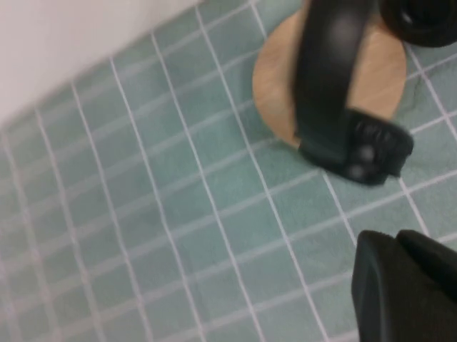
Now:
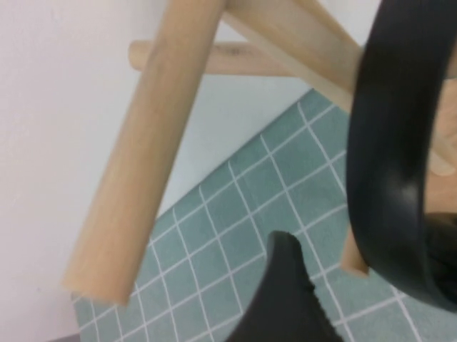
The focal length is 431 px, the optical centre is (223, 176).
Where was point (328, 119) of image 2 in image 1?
[233, 41]
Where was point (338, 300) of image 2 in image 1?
[219, 204]
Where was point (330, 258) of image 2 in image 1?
[217, 167]
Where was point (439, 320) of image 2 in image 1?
[305, 219]
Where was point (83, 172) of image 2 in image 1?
out of view
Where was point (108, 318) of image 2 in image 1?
out of view
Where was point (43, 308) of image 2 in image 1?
out of view
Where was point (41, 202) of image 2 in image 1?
out of view
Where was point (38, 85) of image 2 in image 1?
out of view
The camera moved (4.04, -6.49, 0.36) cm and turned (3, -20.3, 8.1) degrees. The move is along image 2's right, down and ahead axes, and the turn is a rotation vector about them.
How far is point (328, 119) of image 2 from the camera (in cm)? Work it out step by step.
Same point in image 1: (233, 41)
Lens distortion: small
Corrected for the turn = (233, 41) rotated by (-3, 20.3, -8.1) degrees = (373, 46)
Disparity in y = 46 − 119 = -73 px
Pixels from centre = 46 − 176 = -130 px
Depth = (focal length × move down − pixels from centre × move ahead) ÷ disparity = (431 × (-6.49) − (-130) × 0.36) ÷ (-73) = (-2797.19 − (-46.8)) ÷ (-73) = -2750.39 ÷ (-73) = 37.7 cm
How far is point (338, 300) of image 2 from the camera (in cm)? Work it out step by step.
Same point in image 1: (219, 204)
Lens distortion: small
Corrected for the turn = (219, 204) rotated by (-3, 20.3, -8.1) degrees = (384, 218)
Disparity in y = 218 − 300 = -82 px
Pixels from centre = 218 − 176 = 42 px
Depth = (focal length × move down − pixels from centre × move ahead) ÷ disparity = (431 × (-6.49) − 42 × 0.36) ÷ (-82) = (-2797.19 − 15.12) ÷ (-82) = -2812.31 ÷ (-82) = 34.3 cm
